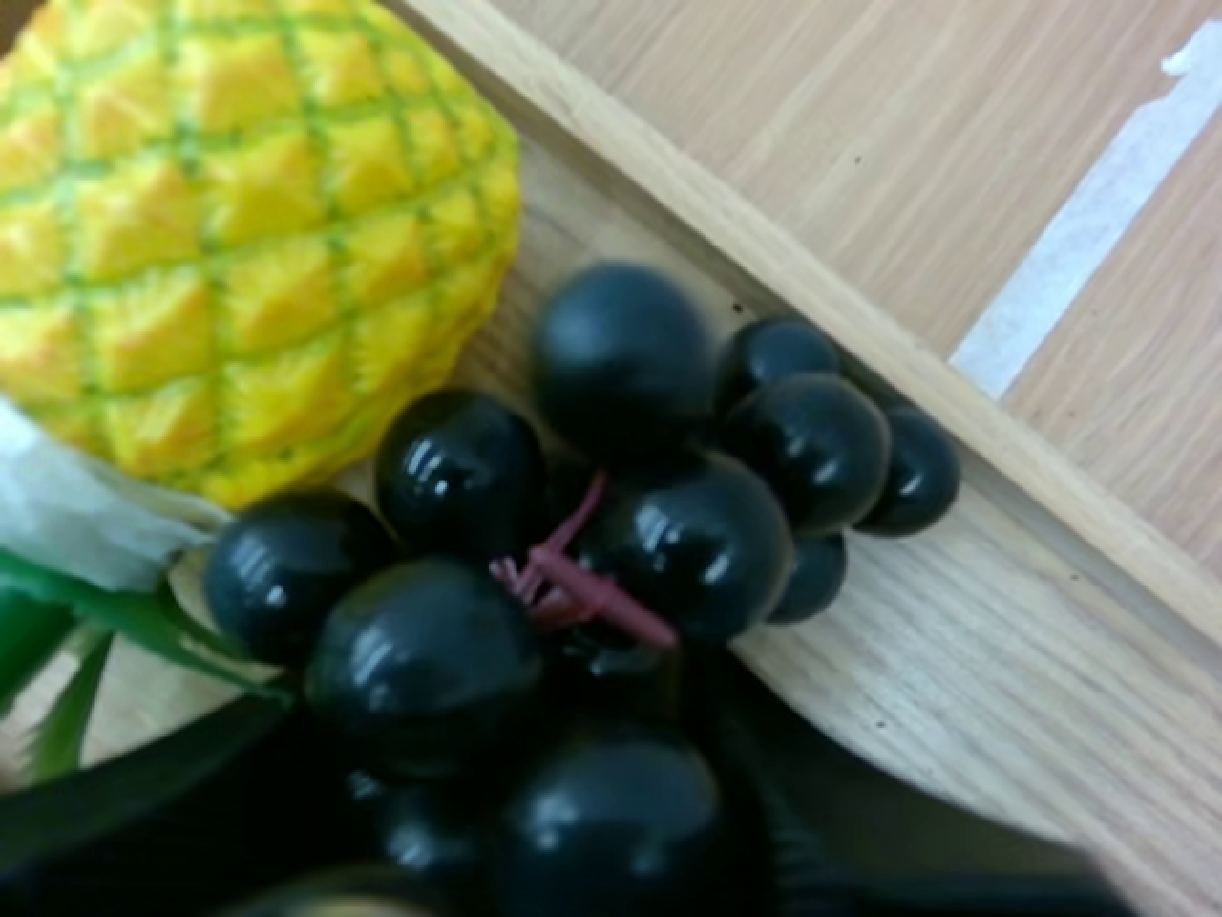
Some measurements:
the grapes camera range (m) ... 0.078
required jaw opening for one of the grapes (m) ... 0.023
